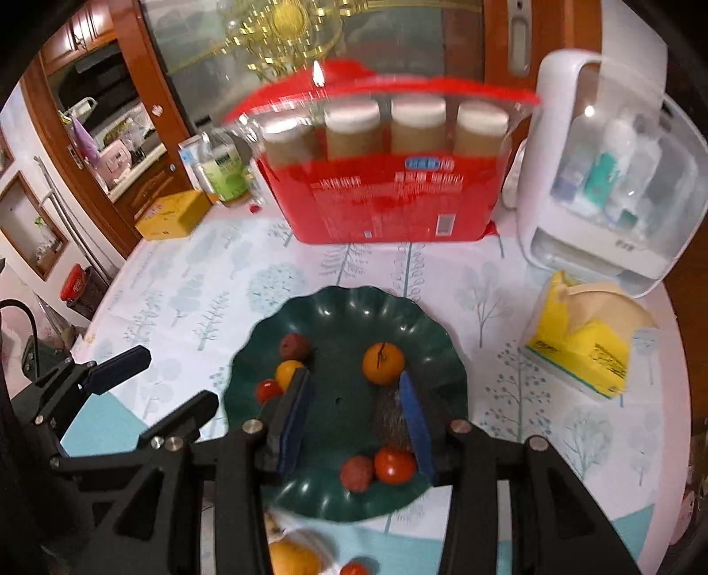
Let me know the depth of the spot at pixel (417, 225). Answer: About 32.2 centimetres.
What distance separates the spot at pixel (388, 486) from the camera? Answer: About 19.8 centimetres.
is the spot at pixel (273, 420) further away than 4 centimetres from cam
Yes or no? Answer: Yes.
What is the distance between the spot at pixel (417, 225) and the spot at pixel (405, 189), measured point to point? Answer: About 6.3 centimetres.
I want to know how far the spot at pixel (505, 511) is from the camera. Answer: About 17.0 centimetres.
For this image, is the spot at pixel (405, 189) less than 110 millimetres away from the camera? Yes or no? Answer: No.
